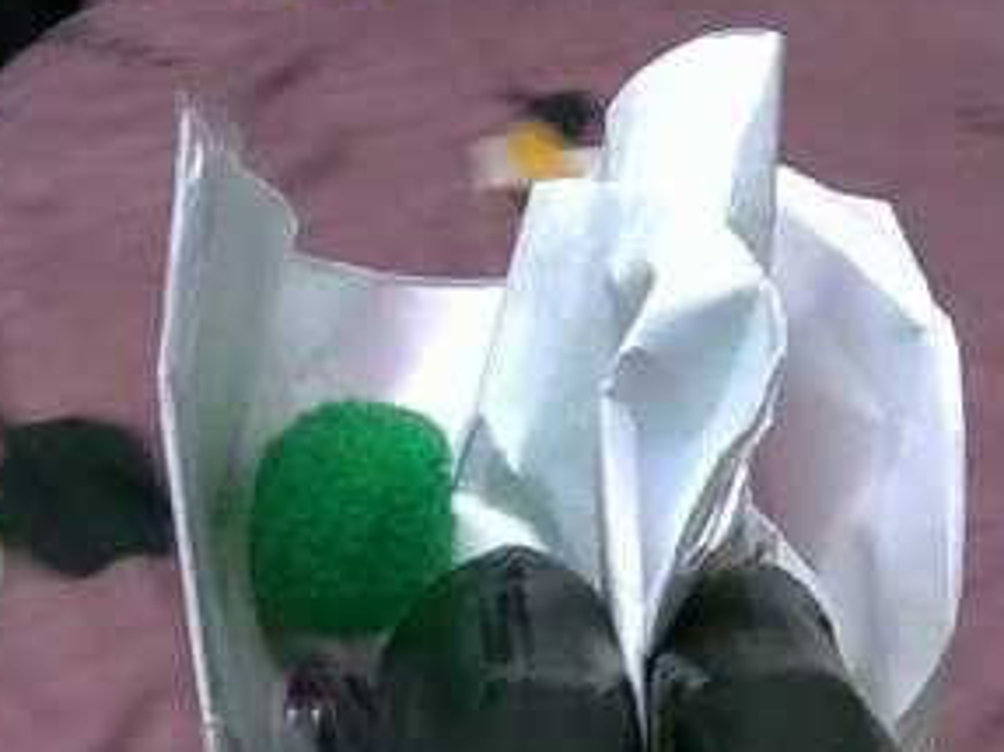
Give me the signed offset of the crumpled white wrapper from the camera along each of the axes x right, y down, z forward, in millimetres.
(14, -14, 88)

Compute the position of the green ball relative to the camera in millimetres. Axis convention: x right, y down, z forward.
(-11, -2, 103)

